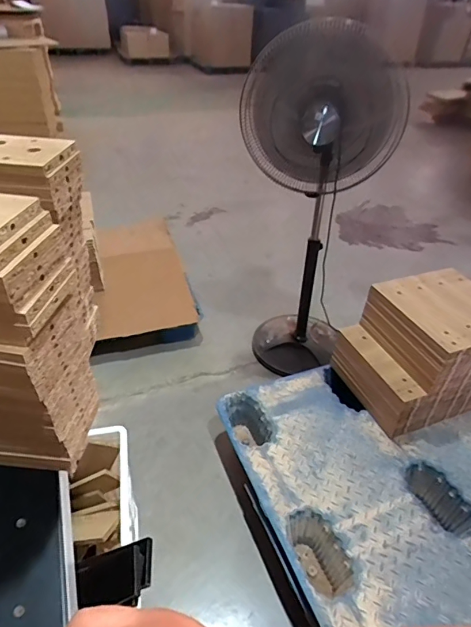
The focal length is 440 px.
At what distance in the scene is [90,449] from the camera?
1165mm

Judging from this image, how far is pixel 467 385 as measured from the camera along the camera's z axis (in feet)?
4.636

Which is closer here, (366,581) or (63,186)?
(63,186)

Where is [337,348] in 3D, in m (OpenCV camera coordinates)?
(0.369, 0.126, 1.575)

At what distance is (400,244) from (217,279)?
1.106 m

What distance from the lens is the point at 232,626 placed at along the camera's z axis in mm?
1170

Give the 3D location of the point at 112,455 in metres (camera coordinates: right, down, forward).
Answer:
(-0.329, 0.380, 1.167)

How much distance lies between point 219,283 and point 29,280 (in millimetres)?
1879

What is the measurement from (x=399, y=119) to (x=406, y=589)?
3.871ft

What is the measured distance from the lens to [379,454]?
136.7cm

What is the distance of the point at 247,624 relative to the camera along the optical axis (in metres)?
1.176

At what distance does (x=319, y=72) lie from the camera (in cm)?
106.0

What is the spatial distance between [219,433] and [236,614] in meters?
0.568

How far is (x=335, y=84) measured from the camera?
1.046 metres

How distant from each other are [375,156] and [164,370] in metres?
1.173

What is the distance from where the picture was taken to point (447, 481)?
4.326 ft

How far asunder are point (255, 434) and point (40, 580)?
1186 millimetres

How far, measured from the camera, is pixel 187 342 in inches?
76.08

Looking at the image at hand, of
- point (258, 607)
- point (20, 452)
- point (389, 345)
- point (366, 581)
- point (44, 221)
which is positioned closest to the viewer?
point (44, 221)

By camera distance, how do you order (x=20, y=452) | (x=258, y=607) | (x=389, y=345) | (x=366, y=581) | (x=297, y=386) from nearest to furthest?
(x=20, y=452)
(x=366, y=581)
(x=258, y=607)
(x=389, y=345)
(x=297, y=386)

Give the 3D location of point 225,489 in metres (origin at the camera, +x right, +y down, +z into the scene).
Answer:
(-0.034, 0.594, 1.474)

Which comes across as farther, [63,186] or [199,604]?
[199,604]

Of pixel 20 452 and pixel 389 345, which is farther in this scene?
pixel 389 345
